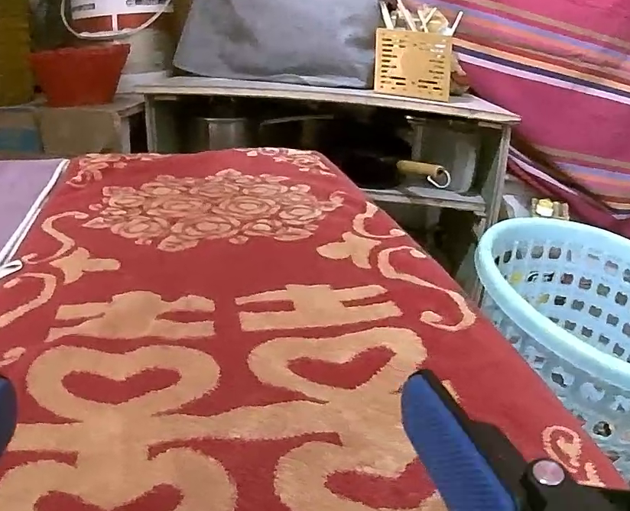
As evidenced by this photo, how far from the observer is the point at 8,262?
0.308 m

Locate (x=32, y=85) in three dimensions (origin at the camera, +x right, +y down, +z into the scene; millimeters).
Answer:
(-698, -438, 978)

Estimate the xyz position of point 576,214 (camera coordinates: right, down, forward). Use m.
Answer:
(0.839, -0.116, 1.319)

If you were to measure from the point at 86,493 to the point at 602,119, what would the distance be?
1.469 m

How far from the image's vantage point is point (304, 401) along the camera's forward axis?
0.221m

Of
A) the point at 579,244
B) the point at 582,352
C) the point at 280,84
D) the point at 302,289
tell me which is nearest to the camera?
the point at 582,352

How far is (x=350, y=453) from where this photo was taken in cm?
19.3

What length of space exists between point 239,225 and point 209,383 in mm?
202

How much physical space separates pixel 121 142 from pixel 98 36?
1.311 feet

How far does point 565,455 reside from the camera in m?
0.190

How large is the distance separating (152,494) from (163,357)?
0.089m

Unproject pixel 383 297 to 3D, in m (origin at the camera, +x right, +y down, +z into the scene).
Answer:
(0.046, 0.028, 0.312)

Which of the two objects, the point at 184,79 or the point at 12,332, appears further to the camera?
the point at 184,79

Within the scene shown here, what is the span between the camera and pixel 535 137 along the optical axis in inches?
47.52

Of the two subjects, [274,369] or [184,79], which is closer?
[274,369]

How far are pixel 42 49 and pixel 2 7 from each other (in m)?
0.211

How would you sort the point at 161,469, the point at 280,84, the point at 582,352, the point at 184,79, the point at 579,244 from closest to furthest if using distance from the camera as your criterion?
the point at 161,469
the point at 582,352
the point at 579,244
the point at 280,84
the point at 184,79

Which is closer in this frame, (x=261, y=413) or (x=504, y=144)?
(x=261, y=413)

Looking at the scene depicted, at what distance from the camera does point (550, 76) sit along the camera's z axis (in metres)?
1.121

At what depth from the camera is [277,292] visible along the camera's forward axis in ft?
1.013

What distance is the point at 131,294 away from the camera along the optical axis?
0.946ft

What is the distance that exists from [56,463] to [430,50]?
0.892 metres

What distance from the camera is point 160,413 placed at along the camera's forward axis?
0.657 ft
